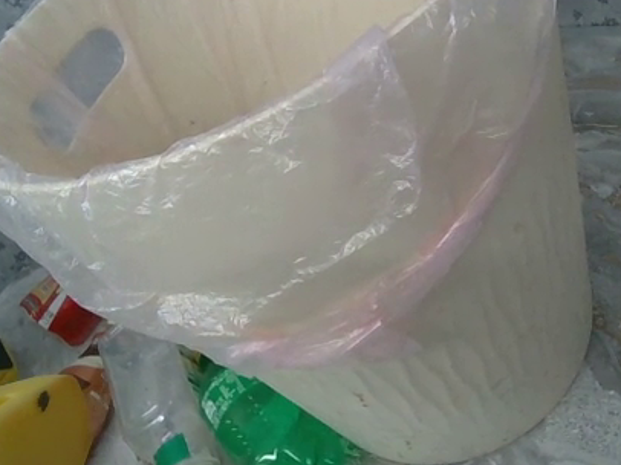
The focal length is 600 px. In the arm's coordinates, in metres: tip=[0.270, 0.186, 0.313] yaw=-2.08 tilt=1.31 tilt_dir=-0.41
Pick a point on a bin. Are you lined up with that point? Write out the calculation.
Bin: at (274, 130)
Going straight down, the gripper lands: below the image
Error right in the image: about -0.026 m
Error up in the image: about 0.077 m
Image right, in the arm's axes = (cos(yaw), sin(yaw)) = (cos(-2.08), sin(-2.08)) = (-0.487, -0.873)
Image up, in the arm's axes = (-sin(yaw), cos(yaw)) = (0.873, -0.487)
Move = error right * image right + error up * image up = -0.026 * (-0.487, -0.873) + 0.077 * (0.873, -0.487) = (0.080, -0.015) m
Goal = tip + move = (0.270, 0.186) + (0.080, -0.015) = (0.350, 0.171) m
Distance to move = sqrt(0.080^2 + (-0.015)^2) = 0.081 m
Lined up (within 0.02 m)? 0.081 >= 0.02, so no
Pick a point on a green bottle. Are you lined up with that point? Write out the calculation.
Green bottle: at (291, 459)
Going straight down, the gripper lands: below the image
Error right in the image: about -0.150 m
Error up in the image: about 0.106 m
Image right, in the arm's axes = (cos(yaw), sin(yaw)) = (cos(-2.08), sin(-2.08)) = (-0.487, -0.873)
Image up, in the arm's axes = (-sin(yaw), cos(yaw)) = (0.873, -0.487)
Move = error right * image right + error up * image up = -0.150 * (-0.487, -0.873) + 0.106 * (0.873, -0.487) = (0.166, 0.079) m
Goal = tip + move = (0.270, 0.186) + (0.166, 0.079) = (0.436, 0.265) m
Distance to move = sqrt(0.166^2 + 0.079^2) = 0.184 m
Lined up (within 0.02 m)? 0.184 >= 0.02, so no
